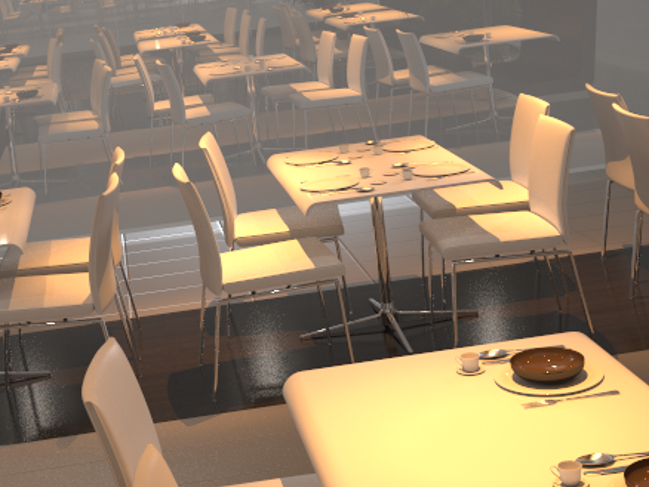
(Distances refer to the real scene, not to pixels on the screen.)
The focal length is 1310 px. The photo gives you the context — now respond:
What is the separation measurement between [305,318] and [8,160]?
2.51 meters

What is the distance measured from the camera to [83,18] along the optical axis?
7.59m

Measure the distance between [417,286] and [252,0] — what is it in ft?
7.36

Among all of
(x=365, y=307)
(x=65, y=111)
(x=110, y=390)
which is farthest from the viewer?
(x=65, y=111)

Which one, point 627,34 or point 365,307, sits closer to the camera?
point 365,307

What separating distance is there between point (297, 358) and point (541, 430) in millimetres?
2834

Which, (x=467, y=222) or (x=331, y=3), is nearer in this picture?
(x=467, y=222)

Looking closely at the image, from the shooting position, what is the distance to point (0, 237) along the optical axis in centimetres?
510

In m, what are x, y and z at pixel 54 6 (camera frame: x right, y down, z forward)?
(-1.59, -1.38, 7.54)

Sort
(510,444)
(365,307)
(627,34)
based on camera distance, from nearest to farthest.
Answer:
1. (510,444)
2. (365,307)
3. (627,34)

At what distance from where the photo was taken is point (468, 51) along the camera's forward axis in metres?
8.04

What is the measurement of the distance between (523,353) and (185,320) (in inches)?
130

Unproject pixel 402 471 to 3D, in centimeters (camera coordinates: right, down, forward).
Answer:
(15, 44, 272)

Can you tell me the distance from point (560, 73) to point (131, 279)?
298cm

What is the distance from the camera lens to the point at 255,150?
7949 mm

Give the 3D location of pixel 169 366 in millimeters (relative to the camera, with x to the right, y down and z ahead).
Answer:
(-662, 517, 5692)

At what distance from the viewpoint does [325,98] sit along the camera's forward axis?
7952mm

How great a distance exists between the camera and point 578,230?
7.21 meters

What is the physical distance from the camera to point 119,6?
761 centimetres

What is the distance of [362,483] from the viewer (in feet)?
8.80

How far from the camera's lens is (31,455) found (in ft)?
16.1

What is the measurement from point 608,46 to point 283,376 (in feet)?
12.4

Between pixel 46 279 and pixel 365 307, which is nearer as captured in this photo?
pixel 46 279
